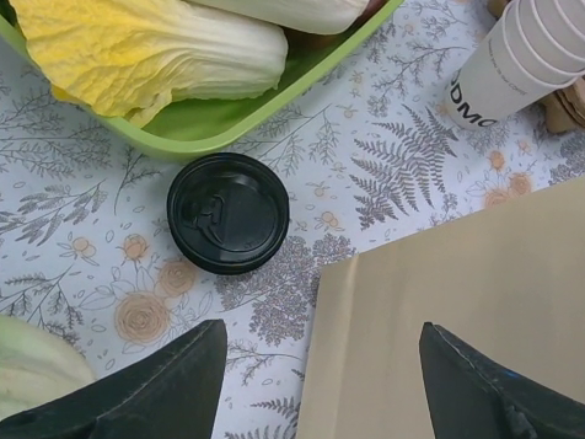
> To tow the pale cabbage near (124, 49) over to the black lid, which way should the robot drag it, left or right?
right
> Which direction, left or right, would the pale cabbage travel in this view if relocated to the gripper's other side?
right
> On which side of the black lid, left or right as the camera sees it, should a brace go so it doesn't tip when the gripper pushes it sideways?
left
